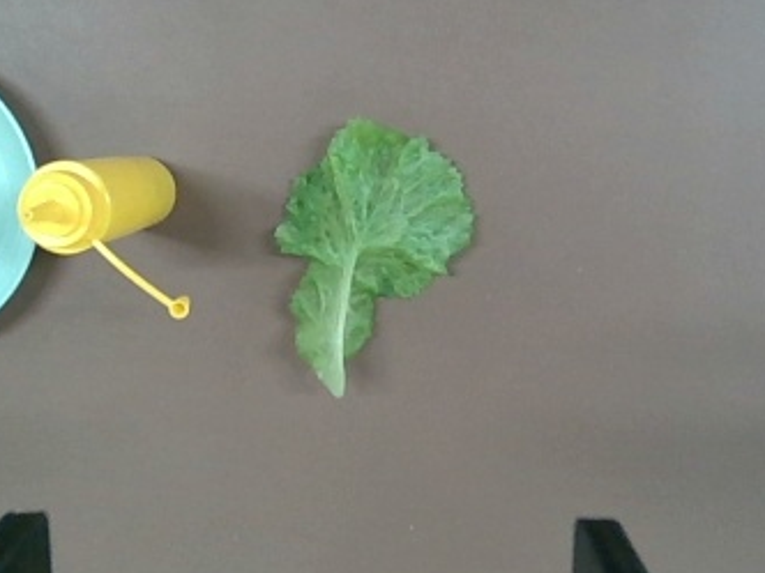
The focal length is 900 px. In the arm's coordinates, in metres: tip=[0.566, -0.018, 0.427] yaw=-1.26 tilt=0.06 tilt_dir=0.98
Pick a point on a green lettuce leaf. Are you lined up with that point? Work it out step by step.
Green lettuce leaf: at (381, 217)
Spot straight below the gripper: (378, 260)
Gap right in the picture ~ 0.003 m
Gap up in the picture ~ 0.028 m
Picture right, in the arm's axes = (cos(yaw), sin(yaw)) = (cos(-1.26), sin(-1.26)) = (0.306, -0.952)
Picture up, in the arm's axes = (-sin(yaw), cos(yaw)) = (0.952, 0.306)
Move = gap right * picture right + gap up * picture up = 0.003 * (0.306, -0.952) + 0.028 * (0.952, 0.306) = (0.028, 0.006) m
Target = tip + move = (0.566, -0.018) + (0.028, 0.006) = (0.594, -0.012) m
Distance to move = sqrt(0.028**2 + 0.006**2) = 0.029 m
Lined up (within 0.02 m)? 0.029 >= 0.02, so no
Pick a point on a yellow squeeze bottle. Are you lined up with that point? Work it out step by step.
Yellow squeeze bottle: at (79, 205)
Spot straight below the gripper: (378, 260)
Gap right in the picture ~ -0.143 m
Gap up in the picture ~ 0.047 m
Picture right, in the arm's axes = (cos(yaw), sin(yaw)) = (cos(-1.26), sin(-1.26)) = (0.306, -0.952)
Picture up, in the arm's axes = (-sin(yaw), cos(yaw)) = (0.952, 0.306)
Move = gap right * picture right + gap up * picture up = -0.143 * (0.306, -0.952) + 0.047 * (0.952, 0.306) = (0.001, 0.151) m
Target = tip + move = (0.566, -0.018) + (0.001, 0.151) = (0.567, 0.133) m
Distance to move = sqrt(0.001**2 + 0.151**2) = 0.151 m
Lined up (within 0.02 m)? 0.151 >= 0.02, so no
